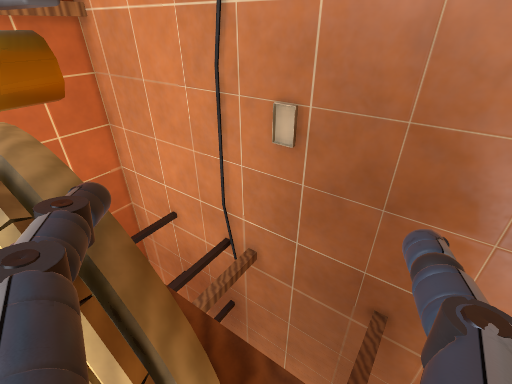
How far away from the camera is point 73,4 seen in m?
1.316

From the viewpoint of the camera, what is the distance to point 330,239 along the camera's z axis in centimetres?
109.8

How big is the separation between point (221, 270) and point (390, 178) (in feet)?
3.924

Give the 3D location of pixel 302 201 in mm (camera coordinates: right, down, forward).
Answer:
(187, 38, 1096)

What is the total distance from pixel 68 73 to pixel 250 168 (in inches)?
45.28

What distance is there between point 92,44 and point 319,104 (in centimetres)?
132.7

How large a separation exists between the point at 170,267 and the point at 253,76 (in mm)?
1690

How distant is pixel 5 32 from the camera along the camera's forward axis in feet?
0.314

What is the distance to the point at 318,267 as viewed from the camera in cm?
120.6

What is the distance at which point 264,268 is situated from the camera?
1441mm

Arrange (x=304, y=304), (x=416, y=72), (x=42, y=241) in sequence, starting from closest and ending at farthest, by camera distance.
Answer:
(x=42, y=241), (x=416, y=72), (x=304, y=304)

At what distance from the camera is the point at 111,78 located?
4.903ft

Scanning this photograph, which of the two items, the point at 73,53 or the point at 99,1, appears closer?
the point at 99,1

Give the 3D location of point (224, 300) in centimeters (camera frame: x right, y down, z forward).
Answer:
(-21.6, 74.3, 186.5)

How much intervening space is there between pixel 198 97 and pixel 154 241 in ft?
4.398

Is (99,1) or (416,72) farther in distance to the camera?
(99,1)

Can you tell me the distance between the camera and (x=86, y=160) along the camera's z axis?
167.1cm

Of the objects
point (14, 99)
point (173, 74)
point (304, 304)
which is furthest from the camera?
point (304, 304)

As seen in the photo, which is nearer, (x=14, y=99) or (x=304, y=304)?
(x=14, y=99)

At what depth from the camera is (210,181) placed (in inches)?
54.51

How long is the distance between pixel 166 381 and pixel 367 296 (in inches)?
45.06

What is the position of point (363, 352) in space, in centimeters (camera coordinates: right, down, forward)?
(38.7, 57.8, 98.0)

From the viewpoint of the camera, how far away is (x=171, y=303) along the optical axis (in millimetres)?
151
